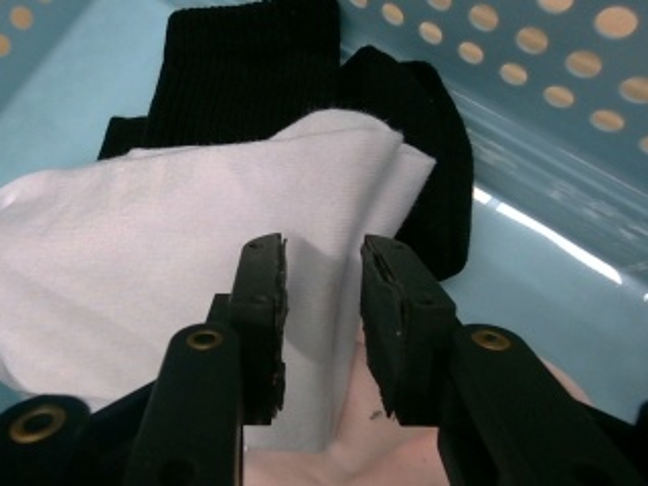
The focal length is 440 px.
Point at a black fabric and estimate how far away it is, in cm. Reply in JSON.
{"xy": [393, 90], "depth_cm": 13.8}
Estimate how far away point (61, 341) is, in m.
0.14
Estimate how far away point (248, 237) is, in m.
0.10
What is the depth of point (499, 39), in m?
0.13
